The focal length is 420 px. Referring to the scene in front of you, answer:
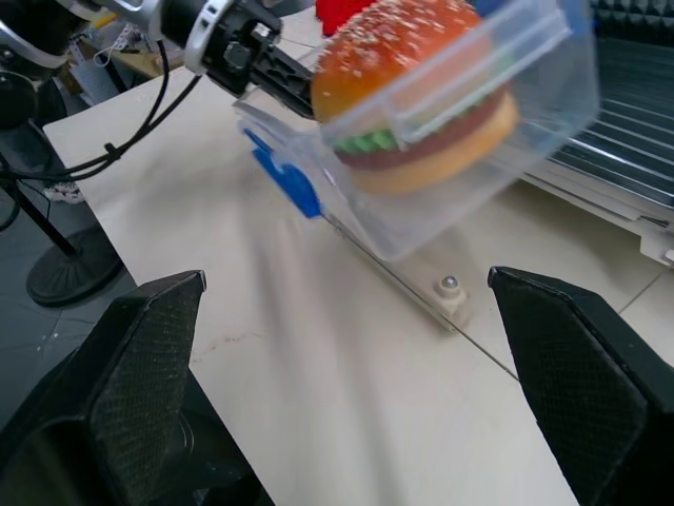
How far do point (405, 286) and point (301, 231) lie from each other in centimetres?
10.6

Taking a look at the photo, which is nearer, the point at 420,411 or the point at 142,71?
the point at 420,411

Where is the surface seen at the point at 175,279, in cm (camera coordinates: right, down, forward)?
(-3.3, 0.6, 9.0)

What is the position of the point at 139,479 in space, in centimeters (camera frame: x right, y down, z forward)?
(-3.0, 3.7, 6.6)

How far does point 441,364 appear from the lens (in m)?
0.242

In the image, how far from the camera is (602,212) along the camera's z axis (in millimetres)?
262

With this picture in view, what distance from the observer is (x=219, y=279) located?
1.077 ft

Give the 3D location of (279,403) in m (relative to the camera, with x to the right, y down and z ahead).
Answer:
(-0.030, 0.090, 0.246)

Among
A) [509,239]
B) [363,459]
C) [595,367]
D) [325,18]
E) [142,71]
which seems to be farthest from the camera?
[142,71]

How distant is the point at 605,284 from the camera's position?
0.832 ft

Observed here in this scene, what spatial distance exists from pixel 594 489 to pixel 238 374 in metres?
0.228

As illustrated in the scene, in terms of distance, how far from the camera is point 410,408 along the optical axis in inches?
8.97

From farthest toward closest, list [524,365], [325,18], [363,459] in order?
[325,18] > [363,459] > [524,365]

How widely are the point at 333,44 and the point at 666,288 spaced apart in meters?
0.237

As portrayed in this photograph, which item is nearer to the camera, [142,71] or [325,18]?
[325,18]

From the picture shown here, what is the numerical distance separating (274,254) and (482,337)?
169 millimetres

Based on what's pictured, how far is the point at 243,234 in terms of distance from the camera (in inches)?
14.19

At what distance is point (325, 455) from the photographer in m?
0.219

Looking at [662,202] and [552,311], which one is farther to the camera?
[662,202]

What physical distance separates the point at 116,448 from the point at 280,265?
267 mm

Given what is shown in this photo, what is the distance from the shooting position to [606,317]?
6.8 cm

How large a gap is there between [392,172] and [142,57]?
1092 mm

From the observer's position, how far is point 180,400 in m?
0.085
